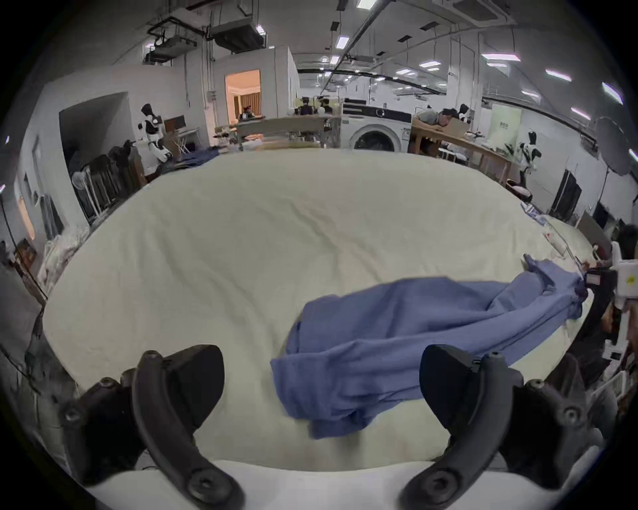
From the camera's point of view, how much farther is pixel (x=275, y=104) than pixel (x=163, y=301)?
427.8 centimetres.
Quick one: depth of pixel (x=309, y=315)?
19.6 centimetres.
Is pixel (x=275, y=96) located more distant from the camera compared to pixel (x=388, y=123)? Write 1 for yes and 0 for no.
1
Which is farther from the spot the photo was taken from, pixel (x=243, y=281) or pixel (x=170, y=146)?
Pixel (x=170, y=146).
